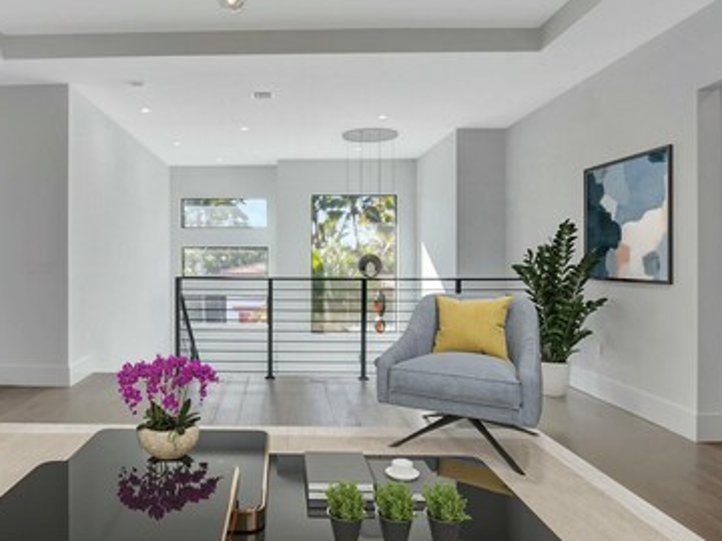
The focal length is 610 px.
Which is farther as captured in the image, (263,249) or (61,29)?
(263,249)

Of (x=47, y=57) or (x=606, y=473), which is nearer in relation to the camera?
(x=606, y=473)

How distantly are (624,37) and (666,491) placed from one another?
2.99 metres

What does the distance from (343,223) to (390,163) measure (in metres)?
1.15

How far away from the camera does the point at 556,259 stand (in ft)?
17.0

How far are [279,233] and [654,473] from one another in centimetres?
658

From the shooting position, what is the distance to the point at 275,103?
5898 mm

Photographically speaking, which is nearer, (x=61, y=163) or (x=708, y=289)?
(x=708, y=289)

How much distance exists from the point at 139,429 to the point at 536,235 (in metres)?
5.23

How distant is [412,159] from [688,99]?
17.9 ft

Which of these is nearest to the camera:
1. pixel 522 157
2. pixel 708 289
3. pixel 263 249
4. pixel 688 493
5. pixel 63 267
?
pixel 688 493

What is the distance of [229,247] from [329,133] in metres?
3.65

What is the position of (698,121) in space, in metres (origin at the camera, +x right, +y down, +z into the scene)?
(2.06, -0.93, 4.16)

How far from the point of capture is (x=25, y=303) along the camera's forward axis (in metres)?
4.93

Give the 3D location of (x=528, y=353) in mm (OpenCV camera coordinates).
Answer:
(908, 465, 3594)

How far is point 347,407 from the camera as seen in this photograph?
4.60 meters

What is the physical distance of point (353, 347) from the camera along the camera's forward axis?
9.72m

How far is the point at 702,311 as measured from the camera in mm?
4180

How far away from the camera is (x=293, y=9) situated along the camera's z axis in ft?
13.4

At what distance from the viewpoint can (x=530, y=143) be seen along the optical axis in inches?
266

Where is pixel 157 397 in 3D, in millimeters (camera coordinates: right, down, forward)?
(-756, 472, 2160)

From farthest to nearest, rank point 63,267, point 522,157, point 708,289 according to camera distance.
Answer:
point 522,157 > point 63,267 > point 708,289

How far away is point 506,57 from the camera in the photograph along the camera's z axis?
480cm
